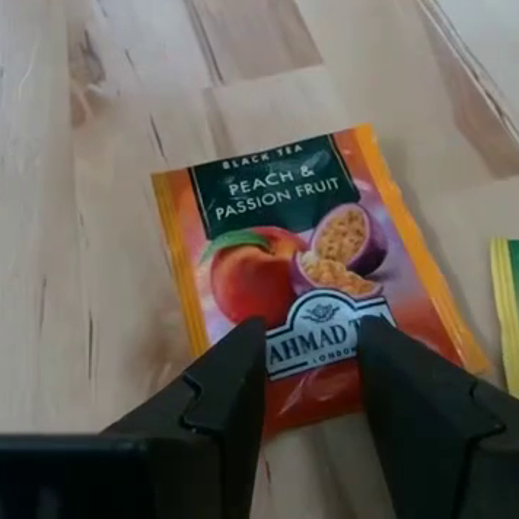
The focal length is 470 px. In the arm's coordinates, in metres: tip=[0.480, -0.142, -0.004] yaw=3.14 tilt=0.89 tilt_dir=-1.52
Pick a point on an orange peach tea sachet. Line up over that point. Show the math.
Orange peach tea sachet: at (298, 273)
Spot straight below the gripper: (322, 342)
Offset right in the picture: about -0.005 m
Offset up in the picture: about 0.007 m
Picture right, in the arm's axes = (cos(yaw), sin(yaw)) = (cos(3.14), sin(3.14)) = (-1.000, 0.002)
Picture up, in the arm's axes = (-sin(yaw), cos(yaw)) = (-0.002, -1.000)
Move = offset right * picture right + offset up * picture up = -0.005 * (-1.000, 0.002) + 0.007 * (-0.002, -1.000) = (0.005, -0.007) m
Goal = tip + move = (0.480, -0.142) + (0.005, -0.007) = (0.485, -0.149) m
Distance to move = sqrt(0.005^2 + (-0.007)^2) = 0.009 m
Already lined up (within 0.02 m)? 0.009 < 0.02, so yes
